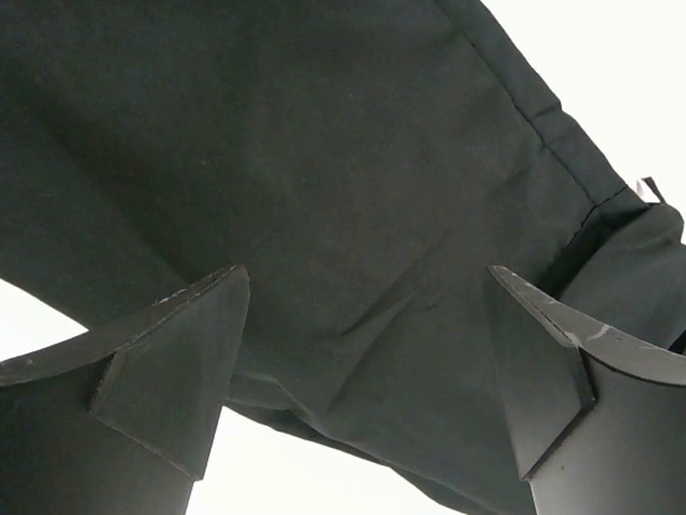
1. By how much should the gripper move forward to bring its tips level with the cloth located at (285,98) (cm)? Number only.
10.5
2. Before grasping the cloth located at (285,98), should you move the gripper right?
No
